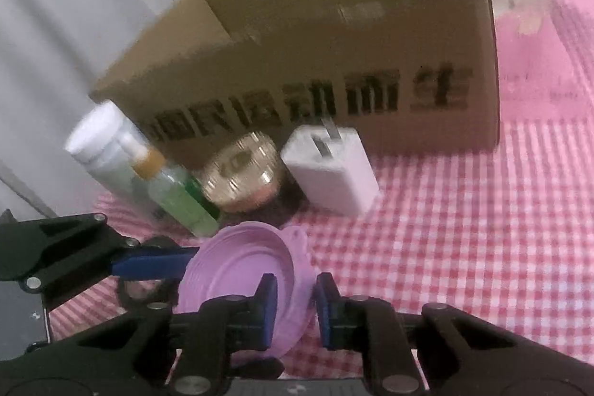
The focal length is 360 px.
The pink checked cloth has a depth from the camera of 16.6 centimetres.
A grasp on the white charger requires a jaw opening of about 4.2 centimetres.
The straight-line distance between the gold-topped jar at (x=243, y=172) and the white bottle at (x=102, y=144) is 10.4 centimetres.
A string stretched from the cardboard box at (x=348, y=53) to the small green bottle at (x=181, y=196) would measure 13.8 centimetres.
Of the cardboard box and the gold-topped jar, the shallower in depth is the cardboard box.
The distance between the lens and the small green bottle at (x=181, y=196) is 22.9 centimetres.
